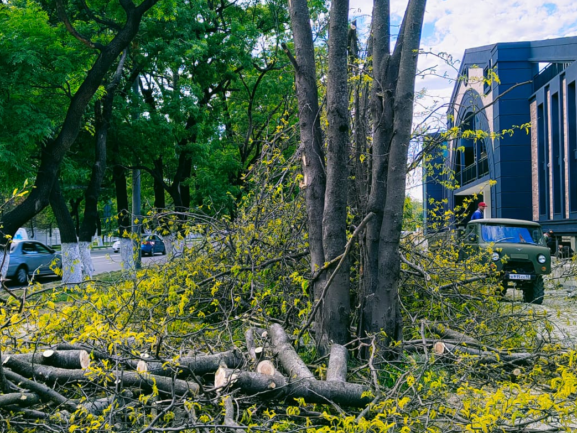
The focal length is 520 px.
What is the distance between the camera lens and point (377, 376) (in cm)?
418

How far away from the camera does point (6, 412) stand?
3141mm

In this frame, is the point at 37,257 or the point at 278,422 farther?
the point at 37,257

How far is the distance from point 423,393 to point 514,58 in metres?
26.8

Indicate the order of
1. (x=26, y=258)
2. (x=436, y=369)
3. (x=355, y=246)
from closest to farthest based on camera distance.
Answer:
(x=436, y=369) → (x=355, y=246) → (x=26, y=258)

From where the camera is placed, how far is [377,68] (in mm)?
5453

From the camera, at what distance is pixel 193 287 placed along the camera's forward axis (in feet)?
17.8

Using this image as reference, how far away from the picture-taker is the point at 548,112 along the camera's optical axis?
24666 millimetres

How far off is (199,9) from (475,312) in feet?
45.6

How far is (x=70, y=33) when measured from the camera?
11.6m

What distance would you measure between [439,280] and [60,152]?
8.16 meters

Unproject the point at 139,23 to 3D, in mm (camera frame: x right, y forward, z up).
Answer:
(-3387, 11950, 4388)

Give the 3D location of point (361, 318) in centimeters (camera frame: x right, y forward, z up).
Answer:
(71, 511, -99)

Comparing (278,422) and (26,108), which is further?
(26,108)

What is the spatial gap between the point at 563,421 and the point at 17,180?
10.4 meters

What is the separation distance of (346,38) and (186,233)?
3400 millimetres

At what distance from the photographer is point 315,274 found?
16.7ft

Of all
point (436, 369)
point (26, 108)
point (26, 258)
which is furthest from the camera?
point (26, 258)

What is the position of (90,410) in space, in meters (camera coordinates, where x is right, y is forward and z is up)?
(-1.17, 3.08, -1.14)

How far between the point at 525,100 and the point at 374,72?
25144 mm

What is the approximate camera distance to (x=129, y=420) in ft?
10.8

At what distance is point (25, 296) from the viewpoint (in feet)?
10.9
